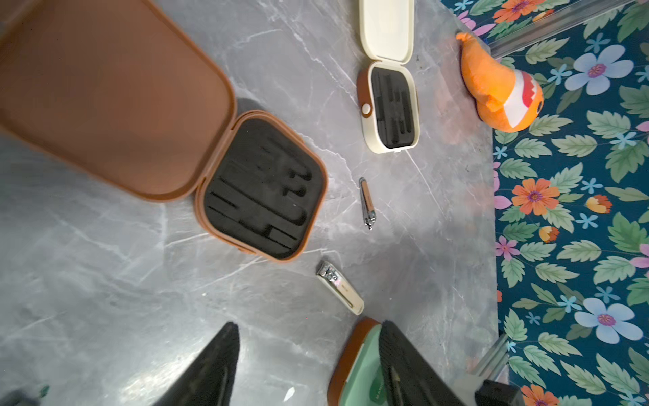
is the robot's gripper to the right of the small clipper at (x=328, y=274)? Answer yes or no.
=> no
Quick one: left or right to line the gripper up with the lid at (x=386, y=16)?
=> right
When the small clipper is moved to the lid, is the motion up or down in the image?
=> up
